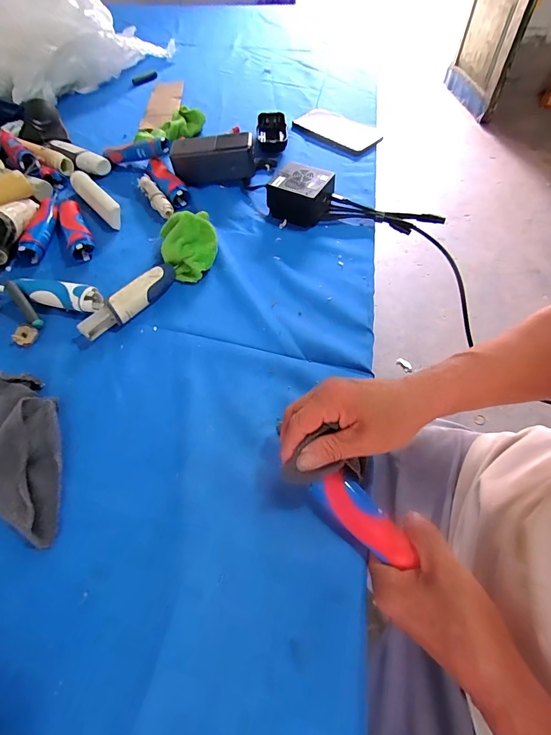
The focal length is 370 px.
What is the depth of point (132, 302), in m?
0.431
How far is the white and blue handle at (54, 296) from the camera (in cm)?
45.1
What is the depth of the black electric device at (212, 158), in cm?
58.6
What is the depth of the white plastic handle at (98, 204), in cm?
55.8
